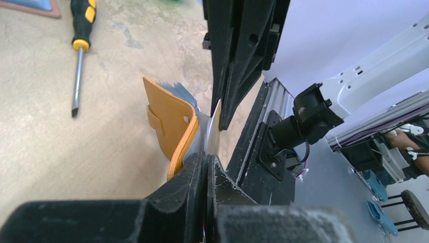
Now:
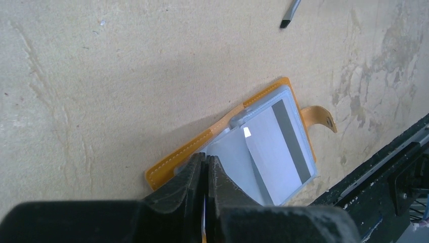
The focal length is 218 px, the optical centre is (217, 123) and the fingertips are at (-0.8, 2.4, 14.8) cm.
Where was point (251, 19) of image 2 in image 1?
[34, 127]
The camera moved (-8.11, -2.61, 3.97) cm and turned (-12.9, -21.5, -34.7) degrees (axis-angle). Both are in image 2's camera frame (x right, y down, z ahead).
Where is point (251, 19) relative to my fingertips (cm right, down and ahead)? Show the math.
Match in image 1: (34, 127)
Lens distortion: small
Without the rotation = (34, 127) rotated by (12.9, 21.5, 34.7) degrees = (172, 13)
Parallax in x = 172 - 251 = -79 px
Pixels from centre = 172 - 217 = -45 px
Depth = (focal length * move right - pixels from centre * move ahead) / parallax = (218 * (-8.11) - (-45) * 3.97) / (-79) = (-1767.98 - (-178.65)) / (-79) = -1589.33 / (-79) = 20.1 cm
Right of the camera = (x - centre x) * depth / focal length = (251 - 217) * 20.1 / 218 = 3.1 cm
Down from the camera = (y - centre y) * depth / focal length = (19 - 123) * 20.1 / 218 = -9.6 cm
From the fingertips = (right, down, depth) - fingertips = (3.1, -9.6, 20.1) - (-0.8, 2.4, 14.8) = (3.9, -12.0, 5.3) cm
Would the fingertips close on that exact spot? no
